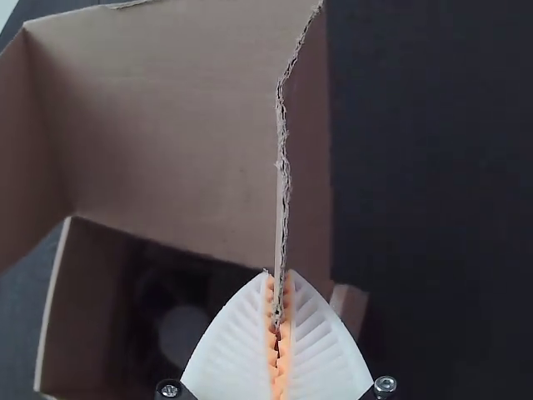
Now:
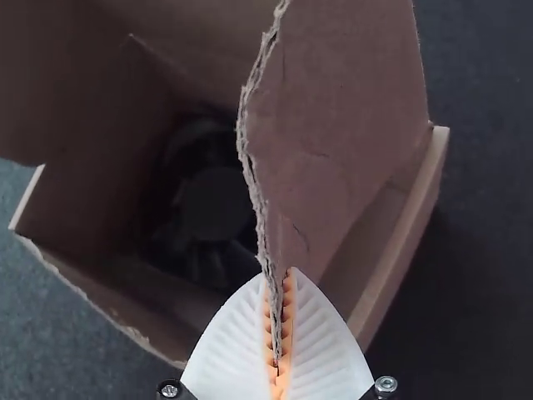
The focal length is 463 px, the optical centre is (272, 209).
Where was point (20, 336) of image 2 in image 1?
out of view
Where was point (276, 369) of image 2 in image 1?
moved
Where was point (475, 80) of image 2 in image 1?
[422, 207]
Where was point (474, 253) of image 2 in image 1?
[406, 381]
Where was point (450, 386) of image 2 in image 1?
out of view
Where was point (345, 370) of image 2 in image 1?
on the gripper
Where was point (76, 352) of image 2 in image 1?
out of view
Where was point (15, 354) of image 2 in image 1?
out of view
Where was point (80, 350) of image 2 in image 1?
out of view
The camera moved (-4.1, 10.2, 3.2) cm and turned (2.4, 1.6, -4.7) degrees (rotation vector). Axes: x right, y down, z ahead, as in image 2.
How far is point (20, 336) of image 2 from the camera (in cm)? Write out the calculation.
Match in image 1: out of view, so can't triangulate
Depth by eye ≈ 28.7 cm
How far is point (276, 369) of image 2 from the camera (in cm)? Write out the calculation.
Match in image 1: it moved, so can't triangulate
Depth by eye ≈ 10.9 cm
